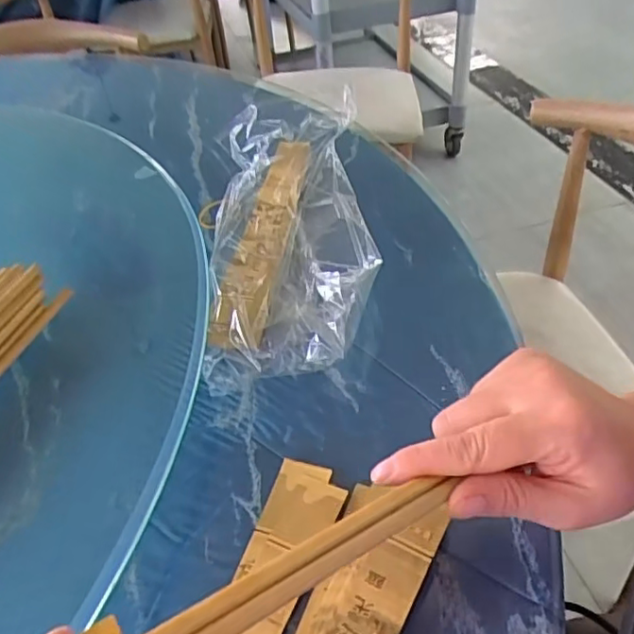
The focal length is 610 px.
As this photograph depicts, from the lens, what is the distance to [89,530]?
1.159ft

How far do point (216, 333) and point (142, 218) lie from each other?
184 millimetres

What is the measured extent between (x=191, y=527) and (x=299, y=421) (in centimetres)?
9.3

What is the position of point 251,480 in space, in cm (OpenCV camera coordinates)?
(-4.0, 10.0, 37.4)

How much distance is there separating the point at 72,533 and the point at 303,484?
0.451 feet

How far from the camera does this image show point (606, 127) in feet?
2.599

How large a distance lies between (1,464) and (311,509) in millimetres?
205

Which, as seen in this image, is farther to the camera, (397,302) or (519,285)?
(519,285)

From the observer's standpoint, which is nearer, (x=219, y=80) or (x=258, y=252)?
(x=258, y=252)

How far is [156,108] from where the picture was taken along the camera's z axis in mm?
773

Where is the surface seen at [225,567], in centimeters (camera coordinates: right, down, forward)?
(-5.0, 13.8, 33.6)

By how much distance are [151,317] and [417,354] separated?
20.8cm

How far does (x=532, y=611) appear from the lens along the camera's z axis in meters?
0.305

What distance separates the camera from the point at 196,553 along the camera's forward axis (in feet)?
1.122

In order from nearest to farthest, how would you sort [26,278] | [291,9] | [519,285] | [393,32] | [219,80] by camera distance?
[26,278] < [219,80] < [519,285] < [291,9] < [393,32]

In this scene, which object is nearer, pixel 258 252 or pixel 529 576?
pixel 529 576

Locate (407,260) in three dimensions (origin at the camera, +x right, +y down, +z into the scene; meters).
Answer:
(0.077, -0.048, 0.516)

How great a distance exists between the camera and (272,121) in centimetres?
57.9

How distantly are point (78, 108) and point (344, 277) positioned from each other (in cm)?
54.8

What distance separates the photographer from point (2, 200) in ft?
2.047

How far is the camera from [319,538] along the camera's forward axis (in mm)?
220

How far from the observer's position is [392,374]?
1.397 ft

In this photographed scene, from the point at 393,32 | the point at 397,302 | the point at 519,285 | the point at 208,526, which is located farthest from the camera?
the point at 393,32
